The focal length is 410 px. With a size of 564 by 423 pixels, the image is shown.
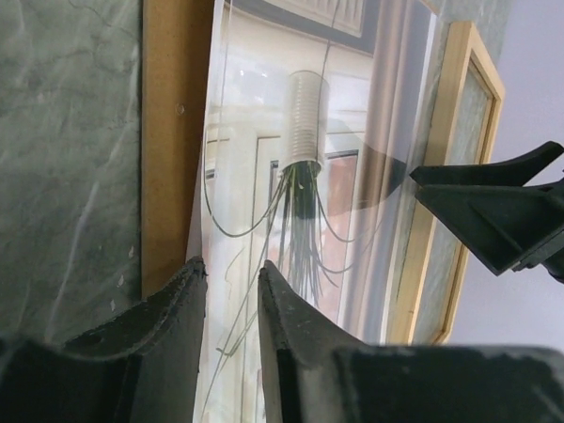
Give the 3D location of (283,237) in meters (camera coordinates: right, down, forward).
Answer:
(0.000, 0.014, 0.219)

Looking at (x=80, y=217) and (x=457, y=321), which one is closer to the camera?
(x=80, y=217)

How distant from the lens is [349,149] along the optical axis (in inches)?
10.69

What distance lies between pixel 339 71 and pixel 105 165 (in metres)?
0.159

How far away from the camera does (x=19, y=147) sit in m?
0.102

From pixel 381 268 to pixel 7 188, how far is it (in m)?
0.329

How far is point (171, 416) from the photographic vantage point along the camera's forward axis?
8.5 cm

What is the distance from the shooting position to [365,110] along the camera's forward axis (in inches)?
11.01

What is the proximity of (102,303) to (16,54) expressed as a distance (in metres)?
0.080

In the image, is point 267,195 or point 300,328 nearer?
point 300,328

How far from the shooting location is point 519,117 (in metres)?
0.732

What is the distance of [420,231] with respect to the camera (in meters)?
0.441

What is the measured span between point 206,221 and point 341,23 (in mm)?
140

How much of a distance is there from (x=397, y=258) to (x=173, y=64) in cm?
33.9

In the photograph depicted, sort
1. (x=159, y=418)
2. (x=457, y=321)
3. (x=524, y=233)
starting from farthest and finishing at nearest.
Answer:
(x=457, y=321) > (x=524, y=233) > (x=159, y=418)

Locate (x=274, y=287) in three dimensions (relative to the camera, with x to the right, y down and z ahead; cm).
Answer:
(-0.2, 2.1, 11.1)

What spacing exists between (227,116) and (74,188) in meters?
0.071

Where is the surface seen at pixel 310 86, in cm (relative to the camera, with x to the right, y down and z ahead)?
(1.5, -6.5, 21.5)

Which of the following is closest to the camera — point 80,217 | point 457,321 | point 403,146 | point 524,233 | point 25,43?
point 25,43

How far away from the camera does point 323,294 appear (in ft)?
0.912

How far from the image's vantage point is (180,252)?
15.9 cm

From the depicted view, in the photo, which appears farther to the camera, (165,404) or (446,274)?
(446,274)

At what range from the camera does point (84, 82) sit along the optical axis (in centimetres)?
11.4
